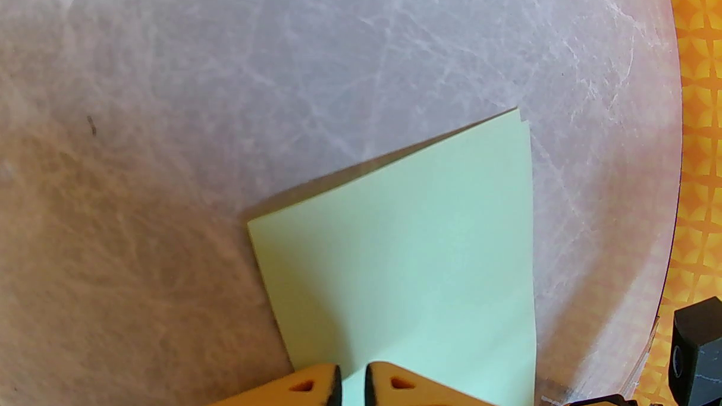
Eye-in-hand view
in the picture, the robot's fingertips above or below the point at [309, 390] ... Above.
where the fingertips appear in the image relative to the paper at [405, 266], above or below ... Below.
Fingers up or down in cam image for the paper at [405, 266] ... Up.
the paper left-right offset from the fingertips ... Right: 2.3 cm.
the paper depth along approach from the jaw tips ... 1.6 cm.
